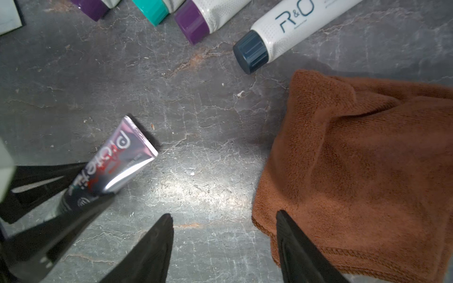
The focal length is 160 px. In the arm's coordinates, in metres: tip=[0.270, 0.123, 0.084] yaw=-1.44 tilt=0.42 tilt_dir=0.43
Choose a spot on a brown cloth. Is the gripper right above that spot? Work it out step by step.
Brown cloth: at (357, 173)
Going straight down, the gripper lands at: (233, 184)
Error right in the picture: about 0.104 m
Error up in the picture: about 0.023 m
Picture right, in the arm's axes = (cos(yaw), sin(yaw)) = (cos(-1.44), sin(-1.44)) = (0.130, -0.991)
Picture up, in the arm's axes = (-sin(yaw), cos(yaw)) = (0.991, 0.130)
Move = error right * picture right + error up * picture up = 0.104 * (0.130, -0.991) + 0.023 * (0.991, 0.130) = (0.036, -0.100) m
New position = tip + move = (0.270, 0.123) + (0.036, -0.100) = (0.306, 0.023) m
Length of the move = sqrt(0.036^2 + (-0.100)^2) = 0.106 m
Lined up (within 0.02 m)? 0.106 >= 0.02, so no
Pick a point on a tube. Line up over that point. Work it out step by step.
Tube: at (296, 18)
Going straight down, the gripper lands at: (233, 184)
Error right in the picture: about 0.049 m
Error up in the picture: about 0.134 m
Picture right, in the arm's axes = (cos(yaw), sin(yaw)) = (cos(-1.44), sin(-1.44)) = (0.130, -0.991)
Picture up, in the arm's axes = (-sin(yaw), cos(yaw)) = (0.991, 0.130)
Move = error right * picture right + error up * picture up = 0.049 * (0.130, -0.991) + 0.134 * (0.991, 0.130) = (0.139, -0.031) m
New position = tip + move = (0.270, 0.123) + (0.139, -0.031) = (0.409, 0.092) m
Length of the move = sqrt(0.139^2 + (-0.031)^2) = 0.142 m
Already lined up (within 0.02 m)? 0.142 >= 0.02, so no
